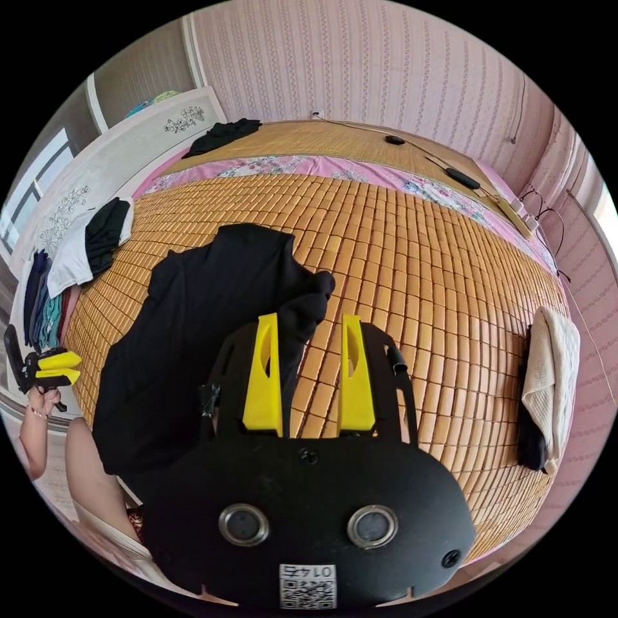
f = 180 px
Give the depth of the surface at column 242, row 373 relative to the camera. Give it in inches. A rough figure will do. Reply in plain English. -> It's 3 in away.
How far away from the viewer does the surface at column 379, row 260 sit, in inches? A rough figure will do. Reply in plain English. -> Estimated at 10 in.
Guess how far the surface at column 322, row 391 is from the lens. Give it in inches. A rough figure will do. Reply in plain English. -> The surface at column 322, row 391 sits about 8 in away.
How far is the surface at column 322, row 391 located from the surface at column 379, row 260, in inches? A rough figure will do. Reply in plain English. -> The distance is about 8 in.
